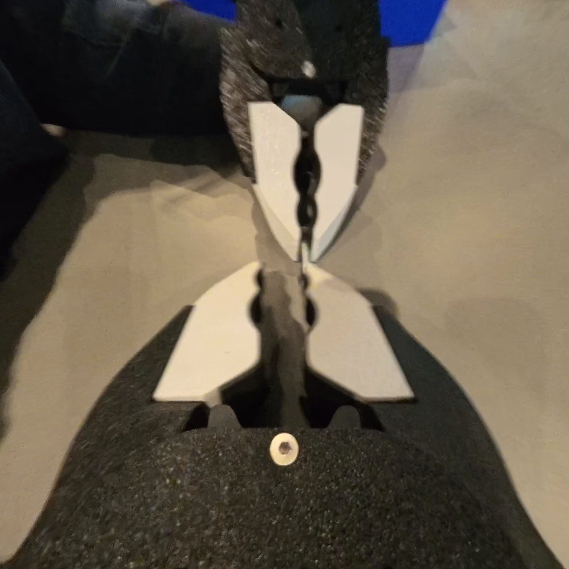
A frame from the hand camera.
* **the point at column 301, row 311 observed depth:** 158 mm
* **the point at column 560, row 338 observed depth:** 147 mm
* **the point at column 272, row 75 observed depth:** 123 mm
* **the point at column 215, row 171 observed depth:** 211 mm
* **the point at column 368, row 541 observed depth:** 38 mm
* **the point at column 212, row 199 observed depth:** 198 mm
